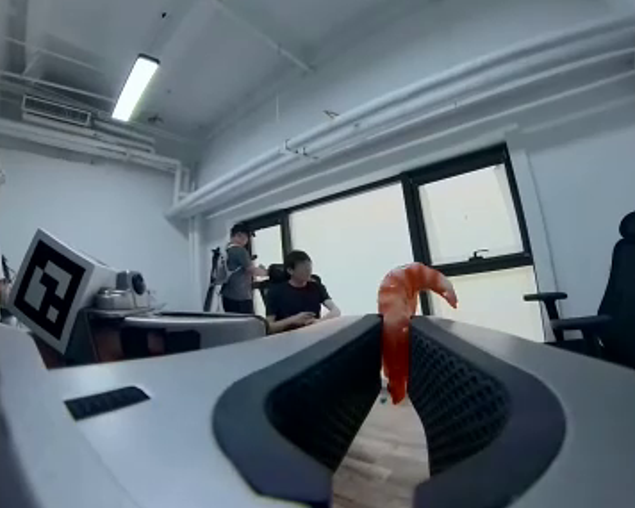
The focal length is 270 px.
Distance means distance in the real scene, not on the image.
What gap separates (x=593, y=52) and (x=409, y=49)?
1.397 m

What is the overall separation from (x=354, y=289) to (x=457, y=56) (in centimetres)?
229.6

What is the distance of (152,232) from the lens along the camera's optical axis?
3984 millimetres

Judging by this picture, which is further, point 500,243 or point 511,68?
point 500,243

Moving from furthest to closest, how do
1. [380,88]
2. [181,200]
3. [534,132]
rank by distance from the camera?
1. [181,200]
2. [380,88]
3. [534,132]

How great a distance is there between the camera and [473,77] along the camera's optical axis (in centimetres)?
114.7

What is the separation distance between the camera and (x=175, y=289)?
4.139 metres

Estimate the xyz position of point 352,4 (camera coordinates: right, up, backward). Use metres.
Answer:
(0.162, 2.191, -1.748)

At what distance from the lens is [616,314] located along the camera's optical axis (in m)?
0.804

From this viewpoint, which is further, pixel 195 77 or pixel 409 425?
pixel 195 77

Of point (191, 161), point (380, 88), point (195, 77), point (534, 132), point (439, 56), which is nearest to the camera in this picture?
point (534, 132)

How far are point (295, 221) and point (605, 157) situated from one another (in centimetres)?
308.0

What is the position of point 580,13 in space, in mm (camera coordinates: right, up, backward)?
(1634, 1528, -713)

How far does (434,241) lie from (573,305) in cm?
118.5

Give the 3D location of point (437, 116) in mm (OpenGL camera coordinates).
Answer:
(857, 1005, -1652)

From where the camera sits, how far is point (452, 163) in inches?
74.19

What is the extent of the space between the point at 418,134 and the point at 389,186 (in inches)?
23.67

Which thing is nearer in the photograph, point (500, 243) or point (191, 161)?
point (500, 243)

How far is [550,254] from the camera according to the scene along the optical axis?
1263 mm

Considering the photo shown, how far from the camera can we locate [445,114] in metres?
1.616

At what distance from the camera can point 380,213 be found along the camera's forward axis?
242.9cm

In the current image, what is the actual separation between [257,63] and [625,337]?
376.4cm

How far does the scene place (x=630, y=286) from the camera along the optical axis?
72.5 centimetres
